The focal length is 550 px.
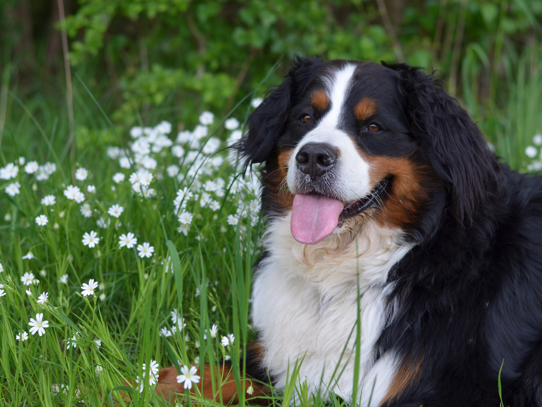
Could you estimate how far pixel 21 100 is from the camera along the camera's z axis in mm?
5875

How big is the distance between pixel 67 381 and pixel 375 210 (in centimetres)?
142

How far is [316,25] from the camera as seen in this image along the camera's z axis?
495 centimetres

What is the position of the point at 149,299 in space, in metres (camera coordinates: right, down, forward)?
(-0.43, 0.34, 1.93)

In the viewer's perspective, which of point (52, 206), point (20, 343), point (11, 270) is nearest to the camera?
point (20, 343)

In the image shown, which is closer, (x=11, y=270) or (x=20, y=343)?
(x=20, y=343)

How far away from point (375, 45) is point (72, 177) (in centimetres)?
300

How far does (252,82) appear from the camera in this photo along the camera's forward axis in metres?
5.36

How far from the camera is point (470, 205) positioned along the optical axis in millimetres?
2228

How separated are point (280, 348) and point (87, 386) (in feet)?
2.65

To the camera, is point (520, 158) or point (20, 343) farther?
point (520, 158)

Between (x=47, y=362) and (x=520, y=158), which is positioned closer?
(x=47, y=362)

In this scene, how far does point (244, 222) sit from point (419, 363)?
1308mm

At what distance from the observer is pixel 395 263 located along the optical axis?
7.47ft

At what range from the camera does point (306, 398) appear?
2.01 meters

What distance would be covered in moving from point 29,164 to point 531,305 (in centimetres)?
267

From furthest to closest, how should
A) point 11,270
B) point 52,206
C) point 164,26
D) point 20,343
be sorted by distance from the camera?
point 164,26 > point 52,206 > point 11,270 > point 20,343

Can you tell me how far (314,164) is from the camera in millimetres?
2229

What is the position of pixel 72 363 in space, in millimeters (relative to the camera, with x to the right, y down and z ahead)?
(-774, 622, 2134)

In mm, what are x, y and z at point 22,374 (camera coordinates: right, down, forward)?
(-977, 671, 2158)

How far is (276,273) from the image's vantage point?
2.53 meters

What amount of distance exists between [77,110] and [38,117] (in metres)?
0.98

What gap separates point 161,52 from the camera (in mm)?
5909
